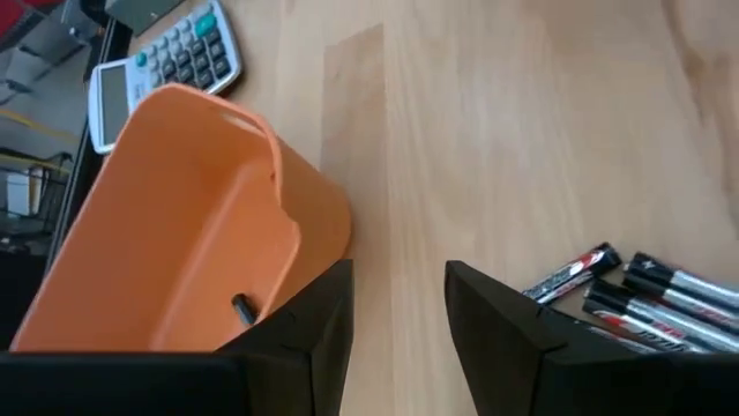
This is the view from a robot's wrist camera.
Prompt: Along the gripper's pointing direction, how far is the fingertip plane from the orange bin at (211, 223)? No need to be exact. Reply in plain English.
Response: The orange bin lies ahead of the gripper tips, along the gripper axis, by 163 mm.

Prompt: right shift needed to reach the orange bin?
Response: nope

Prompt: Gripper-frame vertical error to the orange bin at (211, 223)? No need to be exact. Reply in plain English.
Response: The up/down offset of the orange bin at (211, 223) from the tool axis, in the tool frame, is 48 mm down.

